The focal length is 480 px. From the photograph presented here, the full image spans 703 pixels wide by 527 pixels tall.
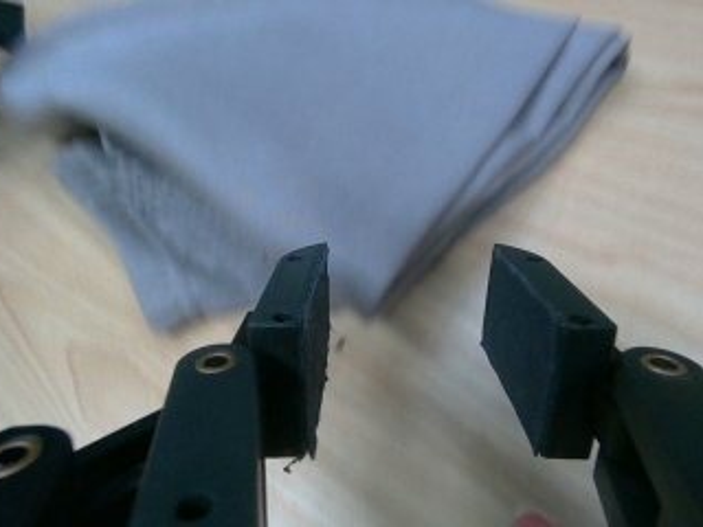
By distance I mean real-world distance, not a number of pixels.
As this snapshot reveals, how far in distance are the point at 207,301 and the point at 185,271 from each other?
0.019 metres

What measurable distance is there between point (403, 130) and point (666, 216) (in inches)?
3.92

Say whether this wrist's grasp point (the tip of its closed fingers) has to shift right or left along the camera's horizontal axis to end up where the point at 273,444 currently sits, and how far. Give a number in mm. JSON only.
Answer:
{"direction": "left", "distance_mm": 24}

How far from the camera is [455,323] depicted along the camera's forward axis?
0.155 meters

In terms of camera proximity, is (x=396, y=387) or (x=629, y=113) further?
(x=629, y=113)

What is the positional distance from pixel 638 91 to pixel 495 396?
0.477ft

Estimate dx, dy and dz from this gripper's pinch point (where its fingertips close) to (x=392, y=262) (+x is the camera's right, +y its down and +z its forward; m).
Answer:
(0.003, -0.007, 0.049)

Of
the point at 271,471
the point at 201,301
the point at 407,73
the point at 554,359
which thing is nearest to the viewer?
the point at 554,359

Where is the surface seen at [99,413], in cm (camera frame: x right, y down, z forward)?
(-8.6, 5.2, 16.5)

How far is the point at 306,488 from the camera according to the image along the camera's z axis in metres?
0.138

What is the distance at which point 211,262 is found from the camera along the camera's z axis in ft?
0.611

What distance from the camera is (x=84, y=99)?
21.6 centimetres

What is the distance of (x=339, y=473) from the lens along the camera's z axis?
0.453 feet

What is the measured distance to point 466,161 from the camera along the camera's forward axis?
0.576 feet

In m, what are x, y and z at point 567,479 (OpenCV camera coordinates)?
(0.058, 0.058, 0.125)

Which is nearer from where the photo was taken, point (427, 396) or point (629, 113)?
point (427, 396)

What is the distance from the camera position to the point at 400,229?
0.550 feet

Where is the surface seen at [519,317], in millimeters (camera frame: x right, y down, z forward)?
(31, 10, 86)

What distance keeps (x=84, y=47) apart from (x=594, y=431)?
257mm

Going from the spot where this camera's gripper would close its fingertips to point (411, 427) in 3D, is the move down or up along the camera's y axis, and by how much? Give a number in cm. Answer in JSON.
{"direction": "down", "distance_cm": 4.2}

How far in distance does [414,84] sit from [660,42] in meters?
0.113

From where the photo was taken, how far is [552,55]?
0.191m

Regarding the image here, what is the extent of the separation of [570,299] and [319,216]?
0.114m

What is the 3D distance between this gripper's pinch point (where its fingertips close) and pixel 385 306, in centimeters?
5.2

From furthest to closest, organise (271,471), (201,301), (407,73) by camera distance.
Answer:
(407,73), (201,301), (271,471)

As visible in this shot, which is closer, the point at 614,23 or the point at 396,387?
the point at 396,387

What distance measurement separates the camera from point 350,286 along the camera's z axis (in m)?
0.164
